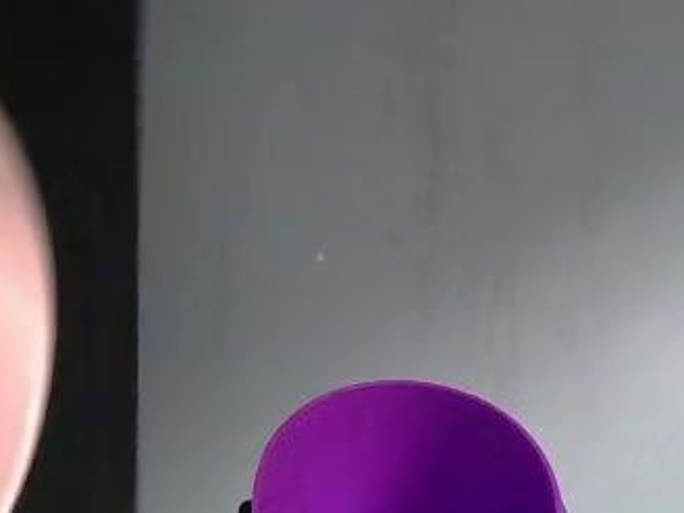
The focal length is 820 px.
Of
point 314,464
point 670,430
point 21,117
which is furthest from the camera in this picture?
point 670,430

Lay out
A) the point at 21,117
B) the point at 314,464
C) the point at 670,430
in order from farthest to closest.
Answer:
the point at 670,430 → the point at 21,117 → the point at 314,464

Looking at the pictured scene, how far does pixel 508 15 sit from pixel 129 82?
15.70 inches

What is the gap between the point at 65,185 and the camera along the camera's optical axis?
0.38 metres

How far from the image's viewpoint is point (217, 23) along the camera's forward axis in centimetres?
76.4

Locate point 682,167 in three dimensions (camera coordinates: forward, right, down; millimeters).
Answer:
(689, 289, -76)

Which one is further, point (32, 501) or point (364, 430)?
point (32, 501)

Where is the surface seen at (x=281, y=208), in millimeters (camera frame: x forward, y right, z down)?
(747, -55, -44)

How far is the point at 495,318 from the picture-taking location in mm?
711

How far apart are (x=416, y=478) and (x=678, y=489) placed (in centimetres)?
59.7

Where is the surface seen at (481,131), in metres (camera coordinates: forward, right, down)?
(0.718, 0.123, -0.110)

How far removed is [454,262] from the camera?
0.72 meters

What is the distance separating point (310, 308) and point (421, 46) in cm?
25.5

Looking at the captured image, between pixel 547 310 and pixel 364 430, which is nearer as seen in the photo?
pixel 364 430

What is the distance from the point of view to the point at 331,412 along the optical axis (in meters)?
0.16

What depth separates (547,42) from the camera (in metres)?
0.71

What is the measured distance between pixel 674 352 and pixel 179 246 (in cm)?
44.5

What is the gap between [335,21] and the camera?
0.74 m

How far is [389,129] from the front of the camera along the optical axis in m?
0.73

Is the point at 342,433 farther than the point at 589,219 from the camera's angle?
No

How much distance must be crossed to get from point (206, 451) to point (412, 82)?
38.4 cm

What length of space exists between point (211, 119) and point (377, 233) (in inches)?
7.48

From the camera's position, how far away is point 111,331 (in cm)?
42.0
